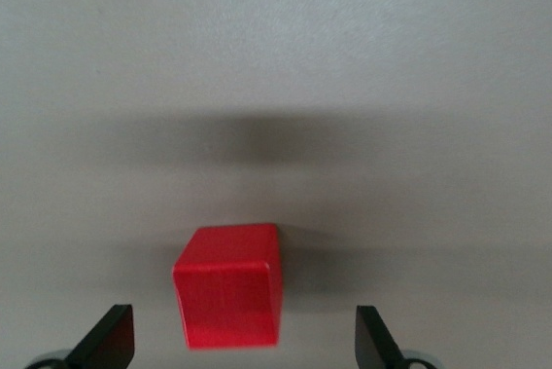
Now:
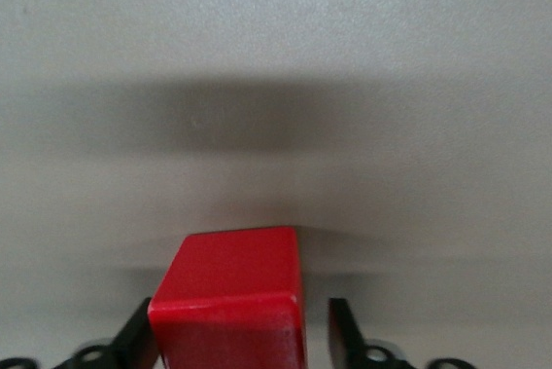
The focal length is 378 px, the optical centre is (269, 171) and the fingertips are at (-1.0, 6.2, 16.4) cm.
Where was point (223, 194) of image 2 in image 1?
[227, 198]
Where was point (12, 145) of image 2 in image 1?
[78, 159]
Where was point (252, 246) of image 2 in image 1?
[245, 235]
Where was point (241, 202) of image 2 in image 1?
[240, 204]
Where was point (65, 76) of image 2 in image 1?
[120, 114]
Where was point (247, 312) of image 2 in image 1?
[238, 273]
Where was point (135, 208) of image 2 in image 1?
[161, 207]
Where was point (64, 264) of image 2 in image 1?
[105, 246]
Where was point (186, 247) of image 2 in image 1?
[197, 235]
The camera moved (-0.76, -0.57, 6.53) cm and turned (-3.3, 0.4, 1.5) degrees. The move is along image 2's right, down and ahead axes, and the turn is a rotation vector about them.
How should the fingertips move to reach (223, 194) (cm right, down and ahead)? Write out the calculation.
Match in image 1: (227, 198)
Lens distortion: small
Without the rotation = (227, 198) rotated by (3.3, -0.4, -1.5) degrees = (225, 177)
Parallax in y = 177 - 194 = -17 px
Pixels from centre = 177 - 171 = 6 px
Depth = (focal length * move down - pixels from centre * move ahead) / parallax = (378 * (-0.57) - 6 * 6.53) / (-17) = (-215.46 - 39.18) / (-17) = -254.64 / (-17) = 15.0 cm
Right of the camera = (x - centre x) * depth / focal length = (223 - 269) * 15.0 / 378 = -1.8 cm
Down from the camera = (y - centre y) * depth / focal length = (194 - 171) * 15.0 / 378 = 0.9 cm
From the fingertips = (right, down, depth) - fingertips = (-1.8, 0.9, 15.0) - (-1.0, 6.2, 16.4) = (-0.8, -5.3, -1.4) cm
Between the fingers? no
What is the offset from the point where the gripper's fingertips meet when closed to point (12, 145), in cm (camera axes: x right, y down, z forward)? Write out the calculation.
Match in image 1: (78, 159)
Lens distortion: small
Without the rotation = (78, 159) rotated by (3.3, -0.4, -1.5) degrees = (74, 142)
Parallax in x = 74 - 12 = 62 px
Pixels from centre = 74 - 269 = -195 px
Depth = (focal length * move right - pixels from centre * move ahead) / parallax = (378 * (-0.76) - (-195) * 6.53) / 62 = (-287.28 - (-1273.35)) / 62 = 986.07 / 62 = 15.9 cm
Right of the camera ≈ -11.0 cm
Down from the camera ≈ -1.1 cm
From the fingertips = (right, down, depth) - fingertips = (-11.0, -1.1, 15.9) - (-1.0, 6.2, 16.4) = (-10.0, -7.3, -0.5) cm
Between the fingers? no
